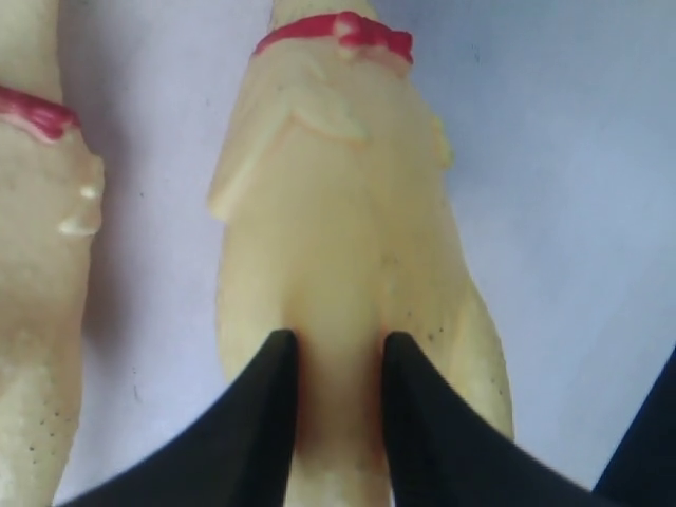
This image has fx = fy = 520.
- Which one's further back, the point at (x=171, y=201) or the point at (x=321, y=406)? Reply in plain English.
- That's the point at (x=171, y=201).
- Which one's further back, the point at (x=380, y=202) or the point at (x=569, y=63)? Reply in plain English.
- That's the point at (x=569, y=63).
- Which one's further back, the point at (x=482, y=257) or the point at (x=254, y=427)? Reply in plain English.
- That's the point at (x=482, y=257).
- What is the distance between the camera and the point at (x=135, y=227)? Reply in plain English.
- Estimated at 22 centimetres.
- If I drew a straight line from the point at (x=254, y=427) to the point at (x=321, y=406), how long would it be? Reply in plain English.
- It comes to 3 centimetres.
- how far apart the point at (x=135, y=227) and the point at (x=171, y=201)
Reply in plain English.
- I get 2 centimetres.
